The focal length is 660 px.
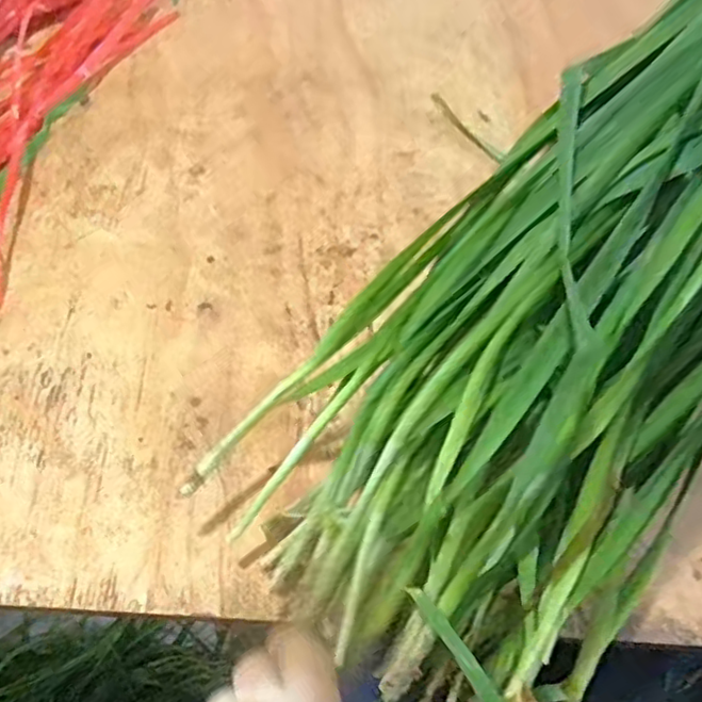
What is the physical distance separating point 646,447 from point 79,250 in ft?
0.991

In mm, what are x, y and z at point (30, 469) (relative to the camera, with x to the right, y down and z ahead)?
(-158, 57, 296)

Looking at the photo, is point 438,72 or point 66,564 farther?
point 438,72

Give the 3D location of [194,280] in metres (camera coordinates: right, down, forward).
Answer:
(-0.093, -0.038, 0.382)

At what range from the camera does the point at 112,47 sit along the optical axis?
488mm

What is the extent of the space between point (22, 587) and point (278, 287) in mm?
215

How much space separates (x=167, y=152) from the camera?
0.439 meters

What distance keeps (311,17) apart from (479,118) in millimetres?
149

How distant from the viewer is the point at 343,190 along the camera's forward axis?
442 mm

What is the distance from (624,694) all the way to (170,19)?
531 mm

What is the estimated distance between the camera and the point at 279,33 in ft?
1.708

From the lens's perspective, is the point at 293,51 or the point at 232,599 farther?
the point at 293,51

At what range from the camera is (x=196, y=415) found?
0.331m

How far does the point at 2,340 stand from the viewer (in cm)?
33.7

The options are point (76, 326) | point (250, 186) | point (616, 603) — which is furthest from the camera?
point (250, 186)

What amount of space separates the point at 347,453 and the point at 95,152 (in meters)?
0.286

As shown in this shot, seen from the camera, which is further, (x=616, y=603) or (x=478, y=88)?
(x=478, y=88)

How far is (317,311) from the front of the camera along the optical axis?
0.383 m

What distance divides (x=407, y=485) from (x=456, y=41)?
390mm

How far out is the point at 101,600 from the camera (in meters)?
0.265

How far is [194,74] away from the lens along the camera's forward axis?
1.591ft

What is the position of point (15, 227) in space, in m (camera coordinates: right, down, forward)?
(-0.202, -0.073, 0.385)

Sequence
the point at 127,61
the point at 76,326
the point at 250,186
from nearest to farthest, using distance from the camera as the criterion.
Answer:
the point at 76,326 < the point at 250,186 < the point at 127,61
